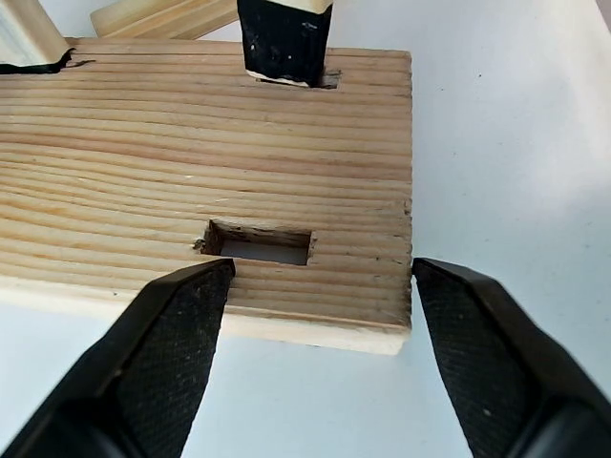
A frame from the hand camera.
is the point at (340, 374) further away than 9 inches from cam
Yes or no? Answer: No.
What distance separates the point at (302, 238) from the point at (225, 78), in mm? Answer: 89 millimetres.
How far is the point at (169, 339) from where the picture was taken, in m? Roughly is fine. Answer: 0.06 metres.
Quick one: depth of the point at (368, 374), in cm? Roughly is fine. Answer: 11 centimetres.
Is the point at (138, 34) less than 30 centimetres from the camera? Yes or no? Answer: Yes.
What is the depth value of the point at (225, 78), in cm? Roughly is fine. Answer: 13 centimetres.
